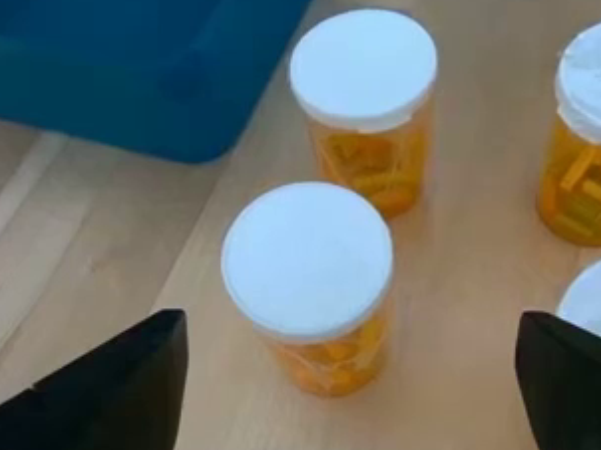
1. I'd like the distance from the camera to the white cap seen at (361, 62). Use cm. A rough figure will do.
20 centimetres
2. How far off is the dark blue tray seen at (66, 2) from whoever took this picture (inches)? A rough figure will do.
14 inches
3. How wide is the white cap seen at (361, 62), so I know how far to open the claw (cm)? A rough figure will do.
4 centimetres
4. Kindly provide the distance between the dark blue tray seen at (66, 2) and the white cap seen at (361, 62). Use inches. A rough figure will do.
8 inches
